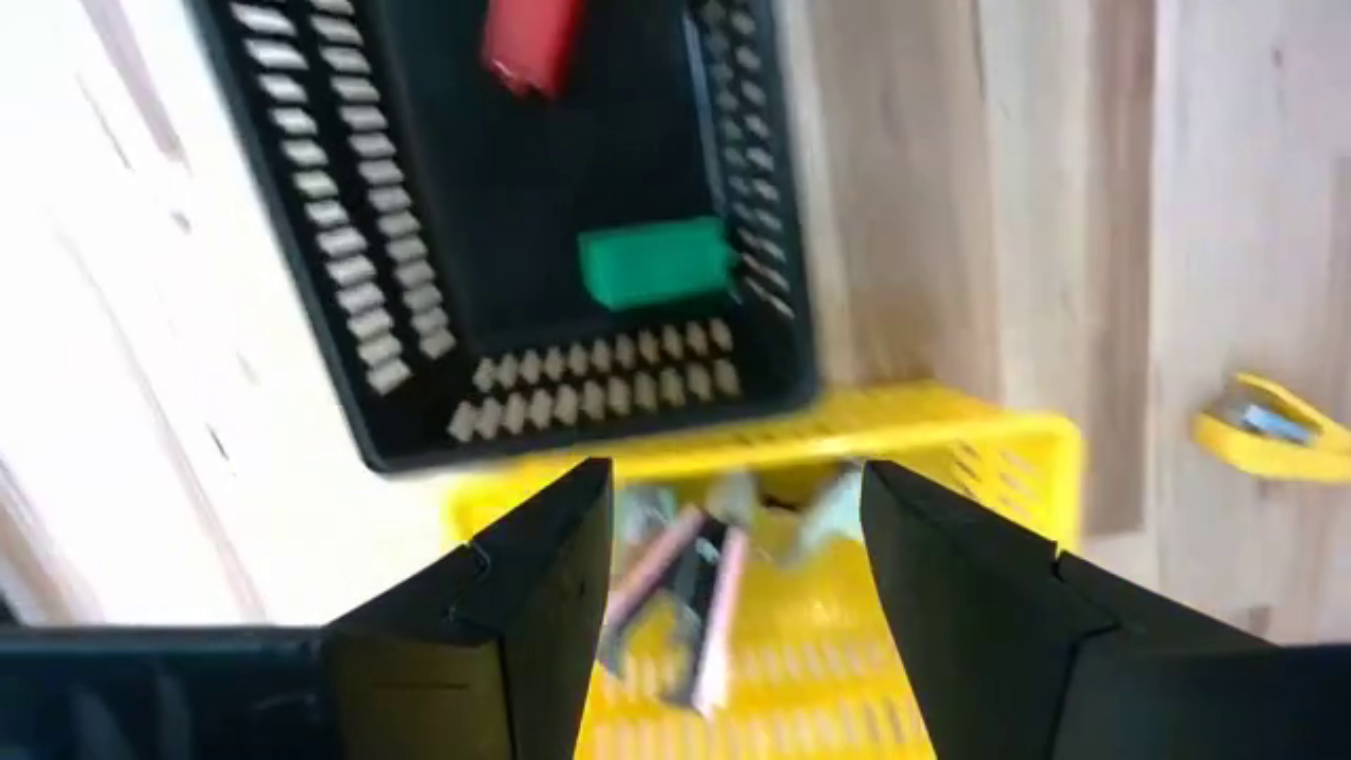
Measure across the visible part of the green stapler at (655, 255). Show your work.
Physical size ~ 2.0 cm
Edges: (652, 224), (662, 302)
Size in the image = sqrt((662 - 652)**2 + (302 - 224)**2) = 79 px
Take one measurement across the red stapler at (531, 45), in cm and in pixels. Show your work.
Physical size ~ 2.2 cm
Edges: (482, 42), (572, 49)
Size in the image = sqrt((572 - 482)**2 + (49 - 42)**2) = 90 px
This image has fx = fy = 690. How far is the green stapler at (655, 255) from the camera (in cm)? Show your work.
Distance from the camera = focal length * physical size / size in the image = 690 * 2.0 / 79 = 17.5 cm
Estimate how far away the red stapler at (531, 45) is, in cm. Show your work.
Distance from the camera = focal length * physical size / size in the image = 690 * 2.2 / 90 = 16.9 cm
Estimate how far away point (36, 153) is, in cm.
19.2
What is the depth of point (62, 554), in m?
0.238
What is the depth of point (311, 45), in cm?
15.7
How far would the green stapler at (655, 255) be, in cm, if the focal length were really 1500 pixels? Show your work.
Distance from the camera = focal length * physical size / size in the image = 1500 * 2.0 / 79 = 38.0 cm
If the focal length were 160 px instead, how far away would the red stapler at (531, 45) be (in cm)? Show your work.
Distance from the camera = focal length * physical size / size in the image = 160 * 2.2 / 90 = 3.9 cm
